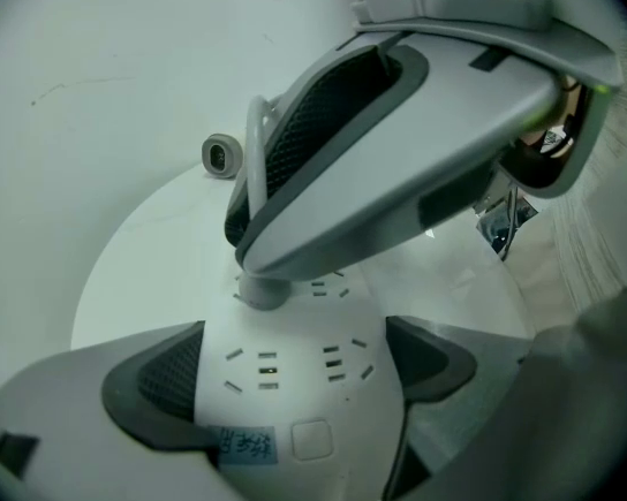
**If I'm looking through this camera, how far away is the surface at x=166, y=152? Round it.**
0.21m

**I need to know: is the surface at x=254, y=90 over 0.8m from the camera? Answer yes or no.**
no

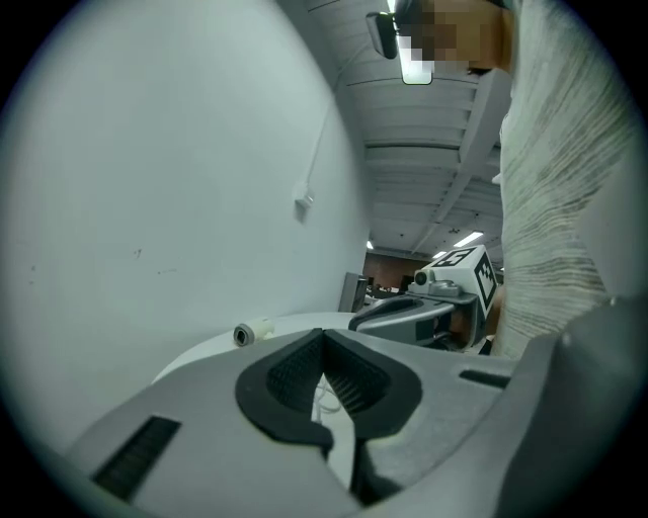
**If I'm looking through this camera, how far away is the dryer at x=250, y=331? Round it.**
0.36m

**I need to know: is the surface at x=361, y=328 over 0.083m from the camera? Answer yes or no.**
yes

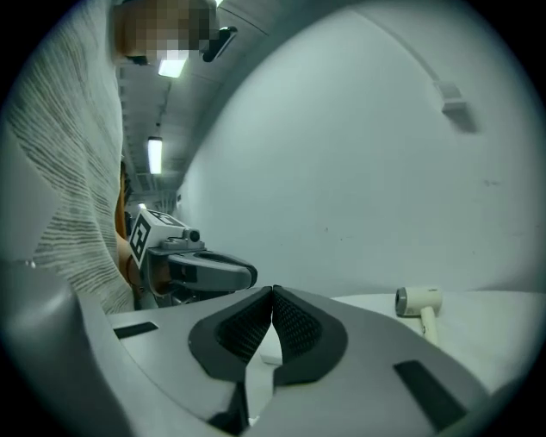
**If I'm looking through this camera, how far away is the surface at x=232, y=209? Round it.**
0.95m

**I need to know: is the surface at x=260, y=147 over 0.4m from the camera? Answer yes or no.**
yes

